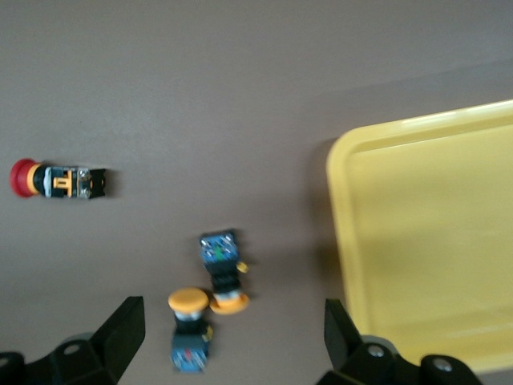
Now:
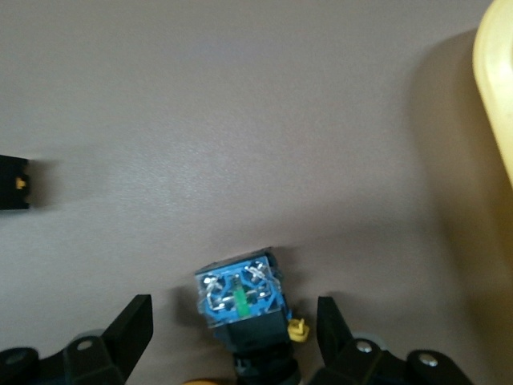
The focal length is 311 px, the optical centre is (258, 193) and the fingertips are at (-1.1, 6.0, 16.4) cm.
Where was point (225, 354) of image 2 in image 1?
[208, 275]
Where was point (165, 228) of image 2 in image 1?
[179, 212]
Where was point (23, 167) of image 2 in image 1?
[103, 173]
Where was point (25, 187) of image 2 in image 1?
[103, 183]
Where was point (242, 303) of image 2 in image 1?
[219, 253]
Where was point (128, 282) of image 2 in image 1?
[159, 238]
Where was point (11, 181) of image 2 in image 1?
[100, 182]
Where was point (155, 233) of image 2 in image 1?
[174, 214]
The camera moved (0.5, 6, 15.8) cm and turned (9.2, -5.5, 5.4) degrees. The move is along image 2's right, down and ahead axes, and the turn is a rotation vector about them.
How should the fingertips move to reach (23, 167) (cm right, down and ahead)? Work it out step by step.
Match in image 1: (103, 173)
Lens distortion: small
Without the rotation = (103, 173) rotated by (-9.2, 5.5, -5.4) degrees = (139, 236)
Disparity in x = 139 - 23 = 116 px
Pixels from centre = 139 - 258 = -119 px
Depth = (focal length × move right - pixels from centre × move ahead) / disparity = (311 × 0.5 - (-119) × 15.8) / 116 = (155.5 - (-1880.2)) / 116 = 2035.7 / 116 = 17.5 cm
Right of the camera ≈ -13.4 cm
Down from the camera ≈ -1.5 cm
From the fingertips = (right, down, depth) - fingertips = (-13.4, -1.5, 17.5) - (-1.1, 6.0, 16.4) = (-12.3, -7.5, 1.1) cm
Between the fingers? no
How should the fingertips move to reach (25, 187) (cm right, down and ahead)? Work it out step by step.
Match in image 1: (103, 183)
Lens distortion: small
Without the rotation = (103, 183) rotated by (-9.2, 5.5, -5.4) degrees = (139, 245)
Disparity in x = 139 - 25 = 114 px
Pixels from centre = 139 - 258 = -119 px
Depth = (focal length × move right - pixels from centre × move ahead) / disparity = (311 × 0.5 - (-119) × 15.8) / 114 = (155.5 - (-1880.2)) / 114 = 2035.7 / 114 = 17.9 cm
Right of the camera ≈ -13.6 cm
Down from the camera ≈ -0.4 cm
From the fingertips = (right, down, depth) - fingertips = (-13.6, -0.4, 17.9) - (-1.1, 6.0, 16.4) = (-12.5, -6.4, 1.5) cm
Between the fingers? no
